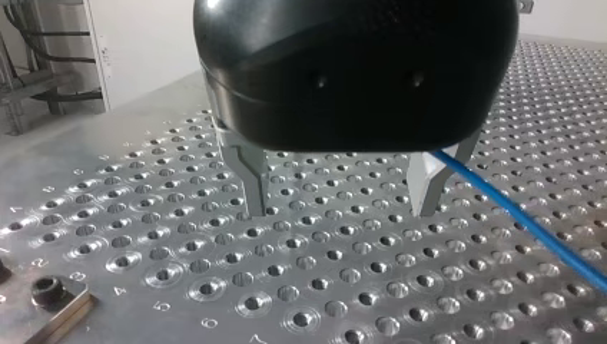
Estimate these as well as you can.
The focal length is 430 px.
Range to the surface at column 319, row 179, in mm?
252 mm.

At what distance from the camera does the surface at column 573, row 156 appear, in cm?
29.5 cm.

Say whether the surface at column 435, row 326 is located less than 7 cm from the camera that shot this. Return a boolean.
False

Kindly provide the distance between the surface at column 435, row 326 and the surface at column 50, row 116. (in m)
2.139 m.

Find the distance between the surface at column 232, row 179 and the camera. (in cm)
24.6 cm.

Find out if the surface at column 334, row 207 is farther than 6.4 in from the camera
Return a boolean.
True

